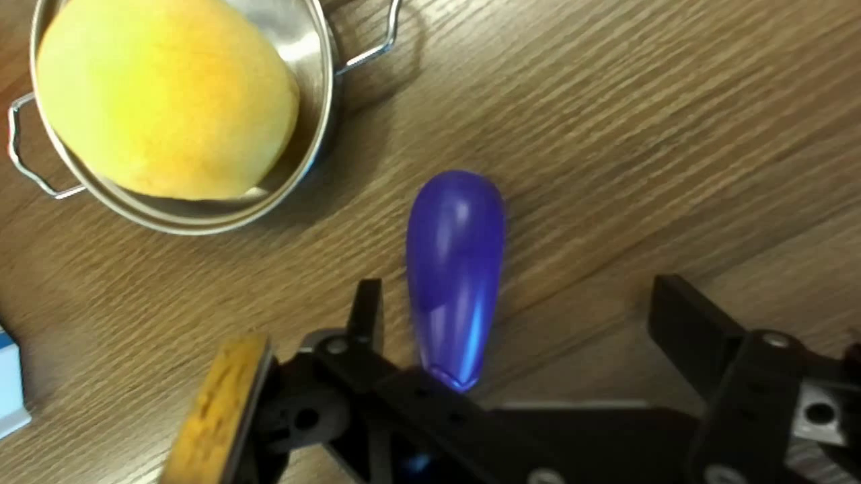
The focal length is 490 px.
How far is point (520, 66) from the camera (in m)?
0.17
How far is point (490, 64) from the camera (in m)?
0.17
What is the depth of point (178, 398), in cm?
21.1
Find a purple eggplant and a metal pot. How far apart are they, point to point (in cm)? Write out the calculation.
Purple eggplant: pixel (457, 268), depth ≈ 15.6 cm
Metal pot: pixel (321, 131), depth ≈ 15.2 cm
Offset in the image plane ≈ 6.0 cm
Depth offset = 15.6 - 15.2 = 0.4 cm
Straight-line distance = √(offset in the image plane² + depth offset²) = √(6.0² + 0.4²) = 6.0 cm
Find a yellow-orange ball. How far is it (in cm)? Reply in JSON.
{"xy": [169, 100], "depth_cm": 12.8}
